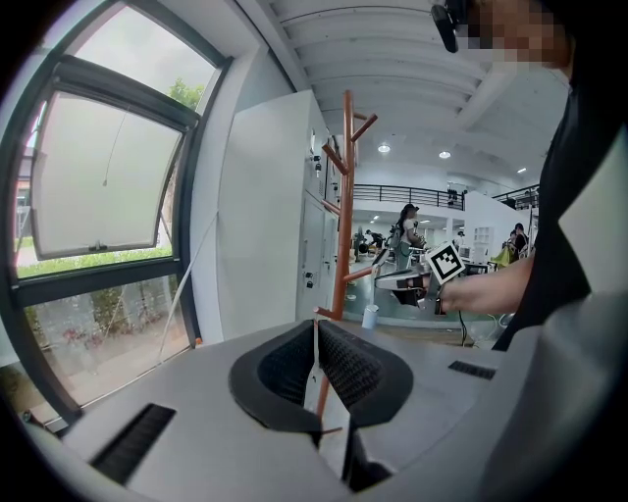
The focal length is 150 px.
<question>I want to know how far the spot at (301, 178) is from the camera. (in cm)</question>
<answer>It's roughly 47.9 centimeters from the lens.</answer>
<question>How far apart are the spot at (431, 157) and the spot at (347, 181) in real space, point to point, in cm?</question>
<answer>Close to 738.6 centimeters.</answer>
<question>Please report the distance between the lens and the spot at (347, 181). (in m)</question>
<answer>About 0.377 meters from the camera.</answer>
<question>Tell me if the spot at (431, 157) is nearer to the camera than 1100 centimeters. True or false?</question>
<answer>True</answer>
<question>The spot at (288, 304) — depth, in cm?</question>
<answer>About 53.0 centimeters.</answer>
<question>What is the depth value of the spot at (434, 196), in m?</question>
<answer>Close to 6.126 meters.</answer>
